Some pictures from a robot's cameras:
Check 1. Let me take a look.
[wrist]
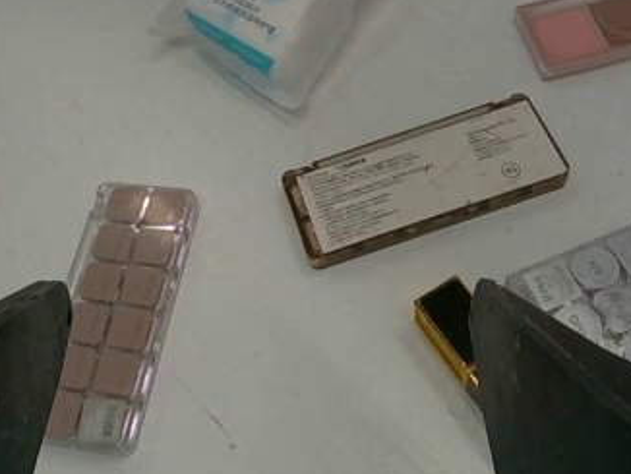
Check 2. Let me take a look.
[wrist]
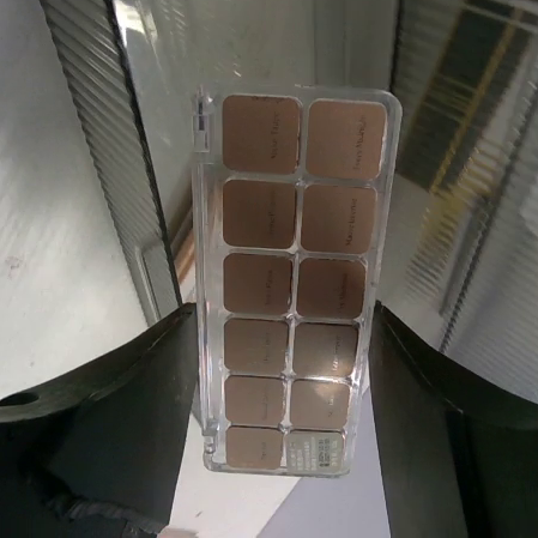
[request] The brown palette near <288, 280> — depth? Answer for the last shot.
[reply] 12.8 centimetres.
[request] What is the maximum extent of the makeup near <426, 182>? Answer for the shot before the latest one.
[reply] 13.0 centimetres.
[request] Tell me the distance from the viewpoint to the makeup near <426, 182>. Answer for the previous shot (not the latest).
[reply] 36.0 centimetres.
